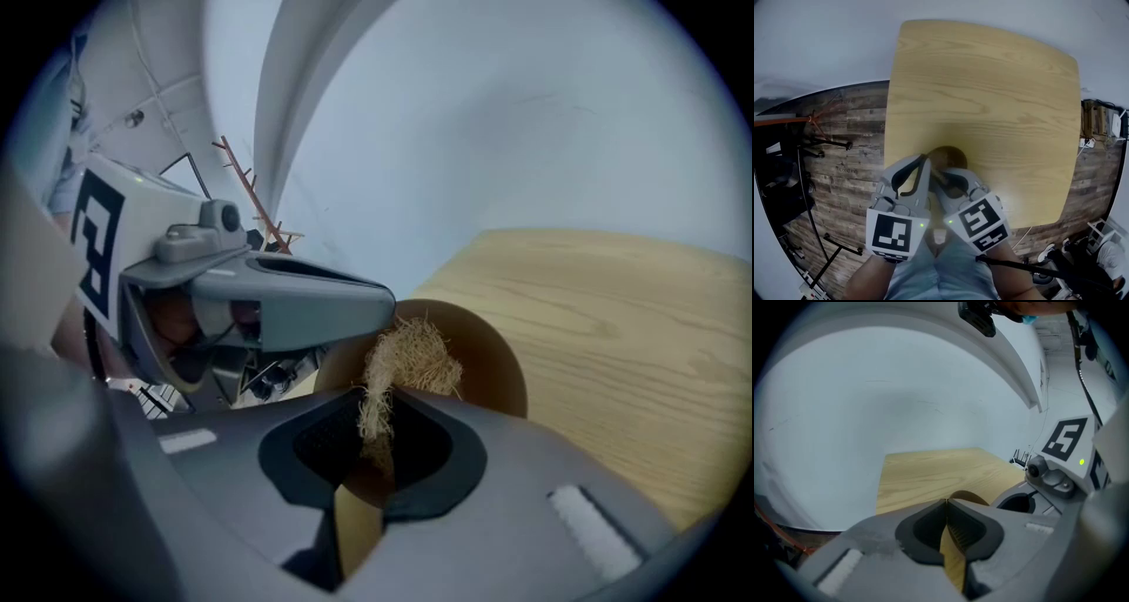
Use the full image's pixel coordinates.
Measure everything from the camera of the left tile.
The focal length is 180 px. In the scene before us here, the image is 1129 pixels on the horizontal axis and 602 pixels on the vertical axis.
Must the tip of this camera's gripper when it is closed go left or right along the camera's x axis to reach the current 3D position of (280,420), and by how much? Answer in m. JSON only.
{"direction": "left", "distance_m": 0.031}

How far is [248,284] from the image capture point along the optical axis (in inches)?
2.33

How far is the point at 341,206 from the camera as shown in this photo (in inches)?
28.15

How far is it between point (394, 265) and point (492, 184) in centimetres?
47.4

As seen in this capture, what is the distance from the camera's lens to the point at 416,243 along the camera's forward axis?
543mm

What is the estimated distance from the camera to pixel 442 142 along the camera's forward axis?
285 mm

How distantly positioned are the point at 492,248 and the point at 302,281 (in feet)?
1.042

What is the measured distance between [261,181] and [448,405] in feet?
5.223

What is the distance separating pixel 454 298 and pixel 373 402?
181mm

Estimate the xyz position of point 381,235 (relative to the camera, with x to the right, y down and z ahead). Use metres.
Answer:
(0.011, -0.244, 0.654)

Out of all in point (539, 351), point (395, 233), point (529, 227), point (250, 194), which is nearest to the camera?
point (539, 351)

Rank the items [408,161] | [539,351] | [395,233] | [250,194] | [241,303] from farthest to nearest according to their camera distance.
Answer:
[250,194], [395,233], [408,161], [539,351], [241,303]

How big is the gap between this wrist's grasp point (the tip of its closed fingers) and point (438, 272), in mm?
243

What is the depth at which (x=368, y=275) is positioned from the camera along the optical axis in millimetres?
954

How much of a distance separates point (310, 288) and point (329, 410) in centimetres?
5.5

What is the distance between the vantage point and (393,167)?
0.414 m

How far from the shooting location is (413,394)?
0.286 feet

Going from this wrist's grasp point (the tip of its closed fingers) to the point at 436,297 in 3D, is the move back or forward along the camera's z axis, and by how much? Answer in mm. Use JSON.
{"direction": "forward", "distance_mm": 142}

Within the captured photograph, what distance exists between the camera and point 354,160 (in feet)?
1.601

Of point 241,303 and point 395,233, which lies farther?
point 395,233

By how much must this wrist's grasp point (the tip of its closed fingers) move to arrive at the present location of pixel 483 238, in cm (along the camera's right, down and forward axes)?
(22.1, -17.9, 21.3)

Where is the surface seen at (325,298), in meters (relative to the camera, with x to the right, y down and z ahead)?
(-0.022, -0.001, 0.074)

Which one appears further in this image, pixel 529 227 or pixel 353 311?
pixel 529 227

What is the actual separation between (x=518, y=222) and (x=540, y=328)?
26.0 centimetres

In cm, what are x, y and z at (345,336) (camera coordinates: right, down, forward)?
(-1.6, 1.8, 8.4)

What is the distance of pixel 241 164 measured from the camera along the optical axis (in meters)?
0.901

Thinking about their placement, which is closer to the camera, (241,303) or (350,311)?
(241,303)
